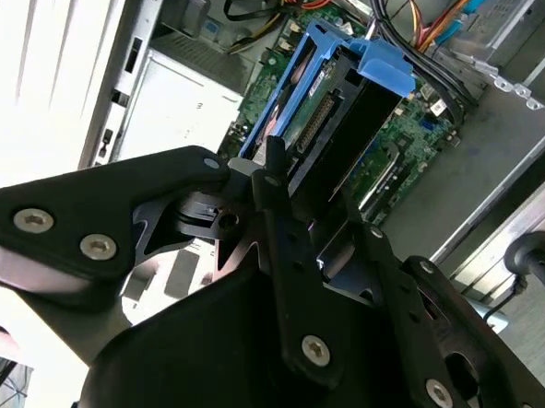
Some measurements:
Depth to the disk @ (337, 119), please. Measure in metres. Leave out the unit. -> 0.127
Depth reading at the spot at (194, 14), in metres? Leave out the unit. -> 0.265
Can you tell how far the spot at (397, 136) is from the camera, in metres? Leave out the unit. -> 0.449
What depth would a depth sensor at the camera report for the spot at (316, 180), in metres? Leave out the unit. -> 0.136
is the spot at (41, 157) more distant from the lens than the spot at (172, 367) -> Yes.
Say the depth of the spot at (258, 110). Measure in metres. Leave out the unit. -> 0.440
